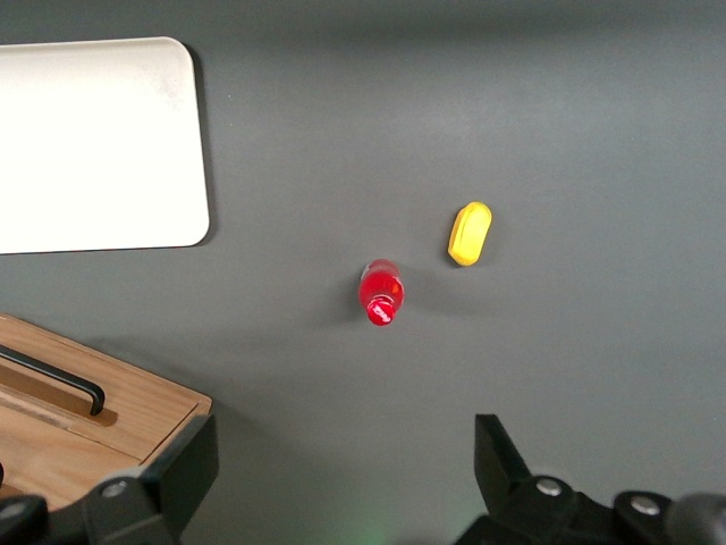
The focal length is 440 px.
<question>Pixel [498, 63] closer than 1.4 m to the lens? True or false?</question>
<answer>true</answer>
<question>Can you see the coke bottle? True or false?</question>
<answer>true</answer>
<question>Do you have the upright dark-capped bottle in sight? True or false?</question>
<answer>false</answer>
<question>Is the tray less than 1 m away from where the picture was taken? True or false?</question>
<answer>true</answer>
